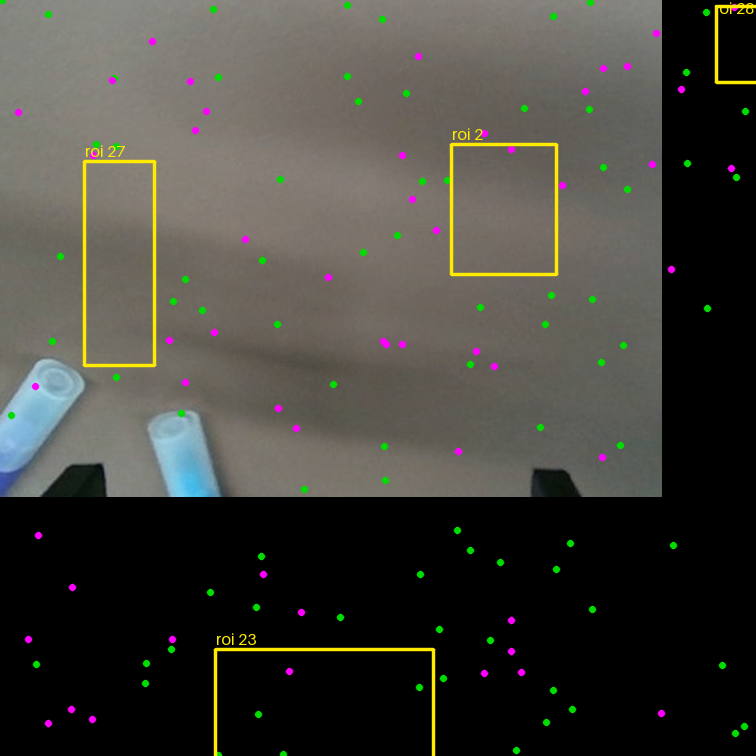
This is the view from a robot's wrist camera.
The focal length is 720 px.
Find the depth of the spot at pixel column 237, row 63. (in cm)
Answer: 18.3
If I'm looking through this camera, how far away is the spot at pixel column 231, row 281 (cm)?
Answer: 20.9
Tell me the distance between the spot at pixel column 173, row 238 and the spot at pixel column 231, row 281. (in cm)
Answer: 2.0
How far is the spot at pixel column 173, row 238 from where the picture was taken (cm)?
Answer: 20.5
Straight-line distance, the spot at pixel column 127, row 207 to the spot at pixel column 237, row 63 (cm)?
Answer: 5.1
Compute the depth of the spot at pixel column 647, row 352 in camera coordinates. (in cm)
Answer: 21.1
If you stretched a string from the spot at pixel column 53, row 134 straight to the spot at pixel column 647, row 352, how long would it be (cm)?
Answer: 18.0
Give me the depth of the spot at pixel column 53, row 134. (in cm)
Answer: 19.4
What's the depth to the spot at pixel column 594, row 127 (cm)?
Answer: 18.4
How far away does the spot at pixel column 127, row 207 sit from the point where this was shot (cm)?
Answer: 20.2
